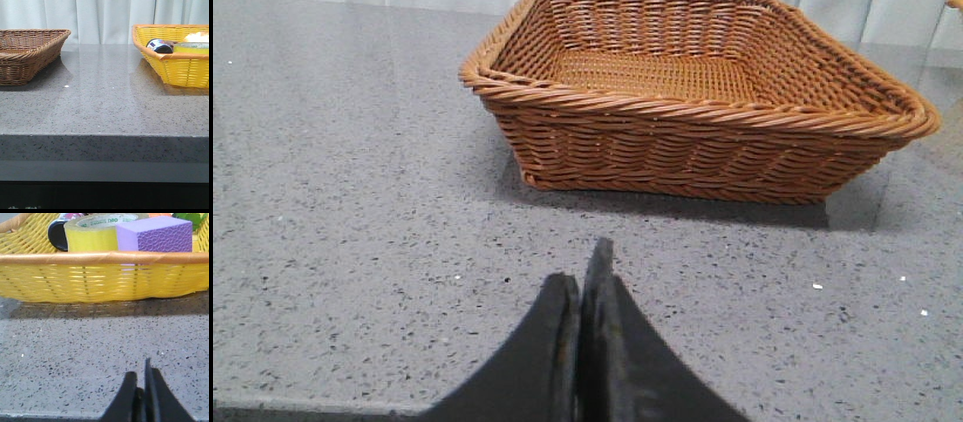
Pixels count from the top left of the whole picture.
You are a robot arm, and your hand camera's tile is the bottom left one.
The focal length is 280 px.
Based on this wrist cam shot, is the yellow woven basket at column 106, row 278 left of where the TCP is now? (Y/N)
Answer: Y.
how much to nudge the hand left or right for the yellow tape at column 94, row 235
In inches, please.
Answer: Left: 2.1 inches.
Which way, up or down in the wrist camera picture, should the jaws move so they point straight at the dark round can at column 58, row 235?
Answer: Up.
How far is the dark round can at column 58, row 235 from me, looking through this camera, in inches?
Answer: Around 16.2 inches.
